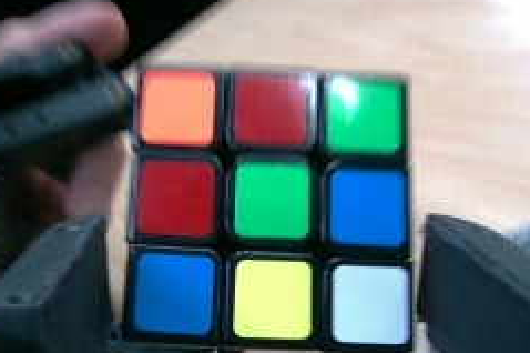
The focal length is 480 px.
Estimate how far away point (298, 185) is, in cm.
11.3
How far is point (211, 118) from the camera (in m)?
0.12
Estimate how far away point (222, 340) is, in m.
0.11
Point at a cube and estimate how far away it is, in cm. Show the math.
Position in the image: (271, 205)
Edge pixels: (267, 348), (277, 71)
Span in pixels = √((277 − 267)² + (348 − 71)²) = 277 px
Actual span ≈ 6.5 cm
Depth = focal length × actual span / span in pixels = 480 × 6.5 / 277 = 11.3 cm
